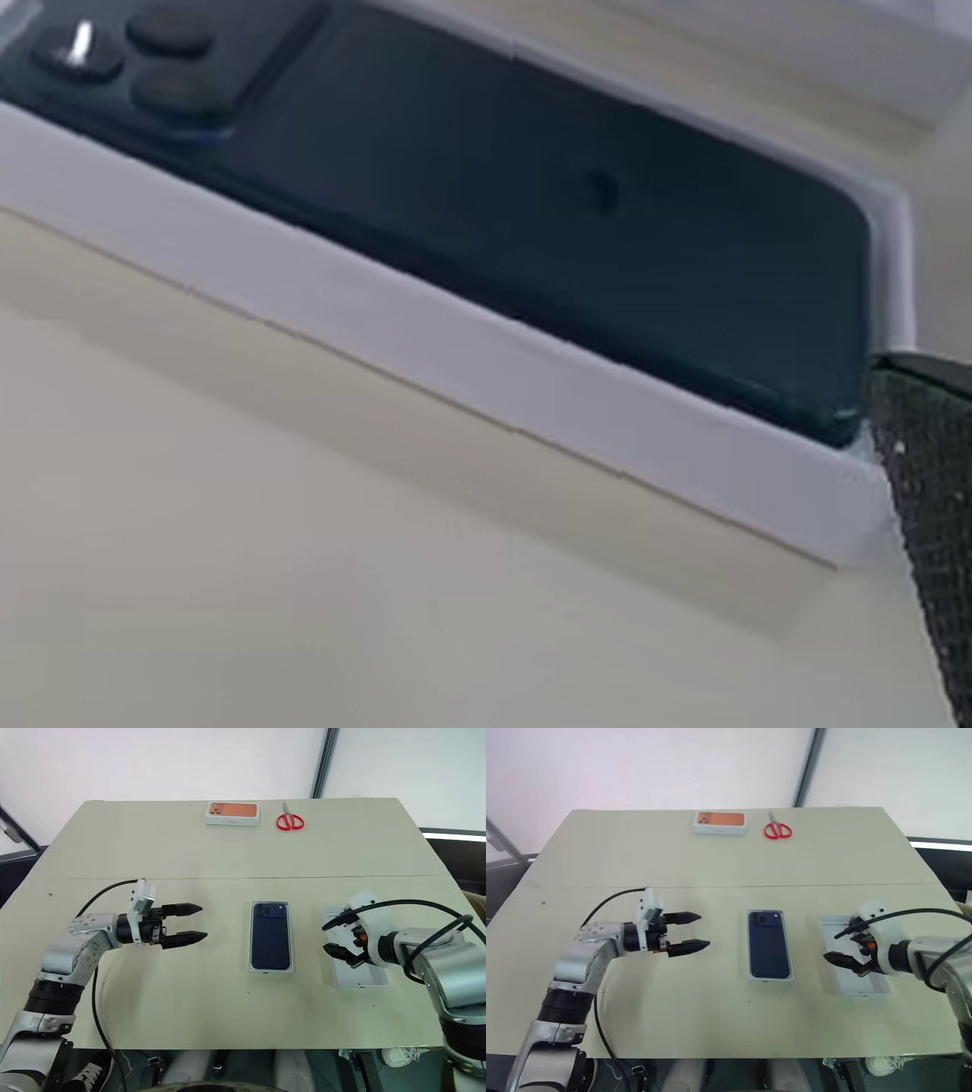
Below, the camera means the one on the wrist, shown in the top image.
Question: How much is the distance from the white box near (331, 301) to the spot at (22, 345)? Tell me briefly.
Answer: Close to 4.9 centimeters.

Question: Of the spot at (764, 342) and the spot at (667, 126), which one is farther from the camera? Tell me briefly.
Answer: The spot at (667, 126) lies farther out.

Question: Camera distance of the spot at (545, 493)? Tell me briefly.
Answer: About 21.4 centimeters from the camera.

